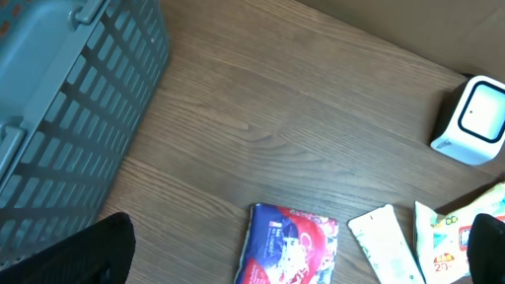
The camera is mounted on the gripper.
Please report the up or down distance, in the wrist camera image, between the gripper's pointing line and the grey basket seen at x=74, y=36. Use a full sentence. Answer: Viewed through the wrist-mounted camera, the grey basket is displaced vertically from the gripper's boresight by 19 mm up.
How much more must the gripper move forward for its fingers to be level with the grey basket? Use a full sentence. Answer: The approach depth from the fingertips to the grey basket is about 185 mm.
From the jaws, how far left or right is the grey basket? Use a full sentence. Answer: Centering the tool tip on the grey basket calls for a sideways translation of 176 mm left.
